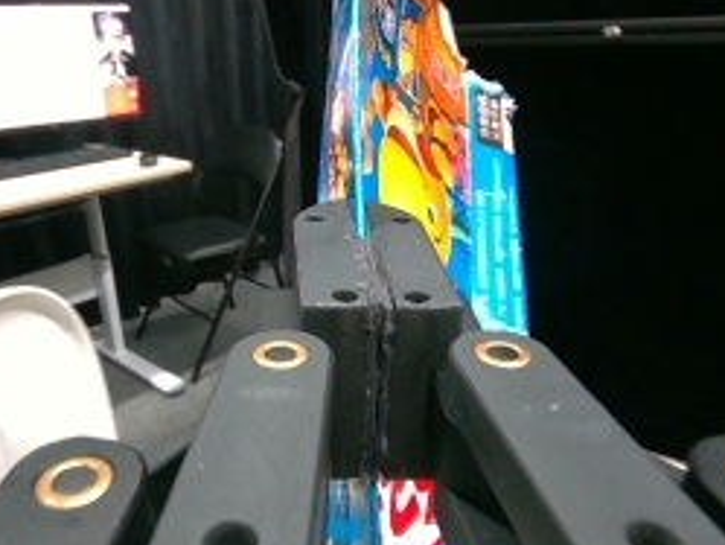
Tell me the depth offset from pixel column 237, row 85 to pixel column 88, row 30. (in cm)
-65 cm
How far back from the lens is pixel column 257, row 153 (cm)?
218 cm
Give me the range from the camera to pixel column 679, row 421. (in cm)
118 cm
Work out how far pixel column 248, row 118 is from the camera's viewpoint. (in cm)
268 cm
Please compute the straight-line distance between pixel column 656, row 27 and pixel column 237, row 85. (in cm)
187 cm
